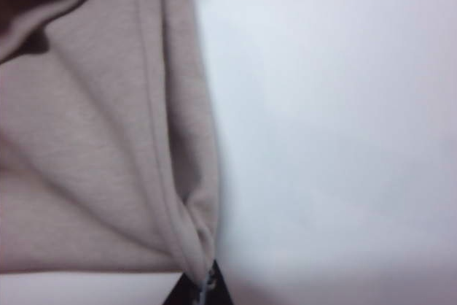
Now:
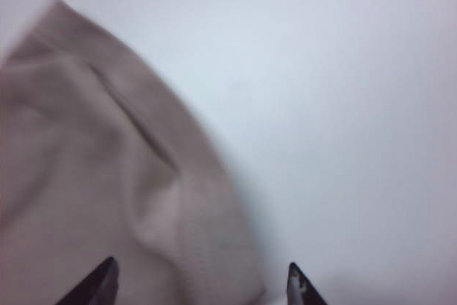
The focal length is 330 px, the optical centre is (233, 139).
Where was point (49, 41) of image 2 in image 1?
out of view
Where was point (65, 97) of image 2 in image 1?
out of view
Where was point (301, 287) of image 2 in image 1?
on the gripper
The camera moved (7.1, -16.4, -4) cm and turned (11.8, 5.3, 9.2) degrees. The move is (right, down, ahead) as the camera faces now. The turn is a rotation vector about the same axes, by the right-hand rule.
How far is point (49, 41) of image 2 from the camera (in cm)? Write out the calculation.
Same point in image 1: out of view, so can't triangulate
Estimated depth ≈ 18.8 cm
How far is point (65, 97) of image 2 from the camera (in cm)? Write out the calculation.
Same point in image 1: out of view, so can't triangulate
Estimated depth ≈ 18.1 cm
